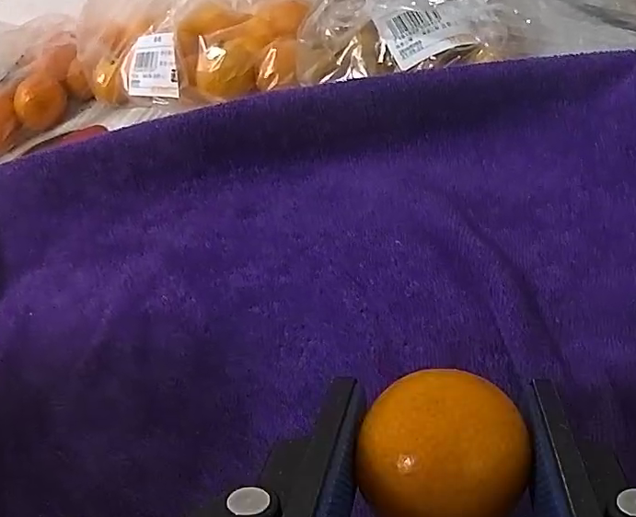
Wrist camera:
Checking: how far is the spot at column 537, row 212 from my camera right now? 17.7 cm
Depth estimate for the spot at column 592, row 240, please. 16.1 cm
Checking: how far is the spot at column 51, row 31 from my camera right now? 36.5 cm
